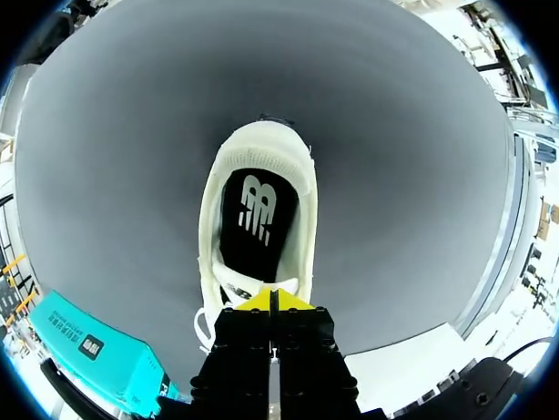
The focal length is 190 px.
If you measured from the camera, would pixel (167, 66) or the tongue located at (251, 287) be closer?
The tongue located at (251, 287)
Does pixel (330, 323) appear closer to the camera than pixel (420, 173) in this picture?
Yes
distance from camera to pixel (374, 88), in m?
0.174 m
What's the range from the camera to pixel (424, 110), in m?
0.183 m
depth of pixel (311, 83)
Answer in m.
0.170 m
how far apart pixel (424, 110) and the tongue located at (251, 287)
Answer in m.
0.296 m
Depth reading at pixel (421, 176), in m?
0.206 m
